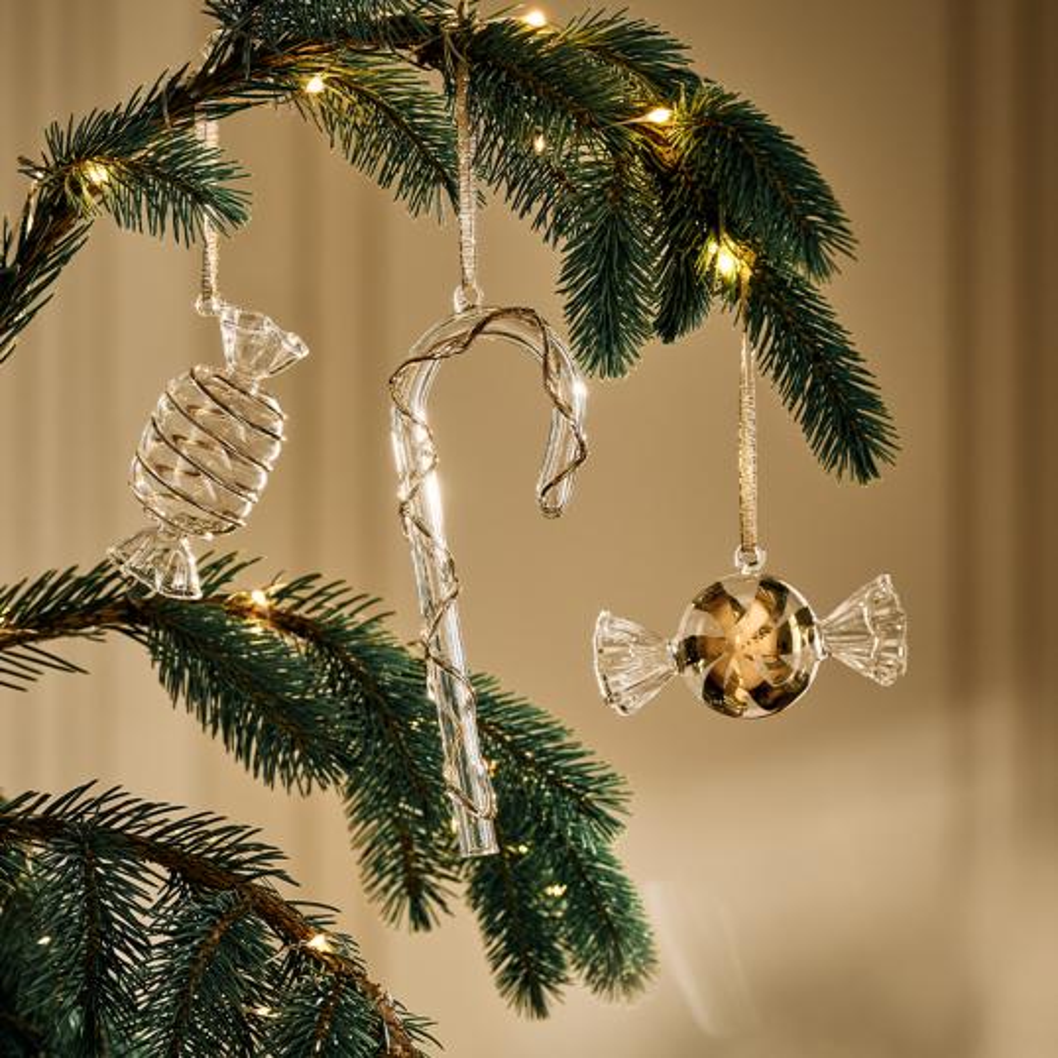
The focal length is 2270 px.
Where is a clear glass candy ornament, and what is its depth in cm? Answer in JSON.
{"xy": [207, 453], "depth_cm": 52.3}
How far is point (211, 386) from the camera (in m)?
0.53
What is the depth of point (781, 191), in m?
0.51
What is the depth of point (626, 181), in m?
0.54
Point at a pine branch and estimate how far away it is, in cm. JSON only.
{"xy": [142, 168], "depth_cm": 52.6}
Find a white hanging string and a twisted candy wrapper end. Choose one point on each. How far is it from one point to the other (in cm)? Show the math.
White hanging string: pixel (209, 233), depth: about 55.6 cm
Twisted candy wrapper end: pixel (870, 632), depth: about 54.4 cm
Difference in the image plane: about 18.7 cm
Depth difference = 55.6 - 54.4 = 1.2 cm
Distance = sqrt(difference in the image plane^2 + depth difference^2) = sqrt(18.7^2 + 1.2^2) = 18.7 cm
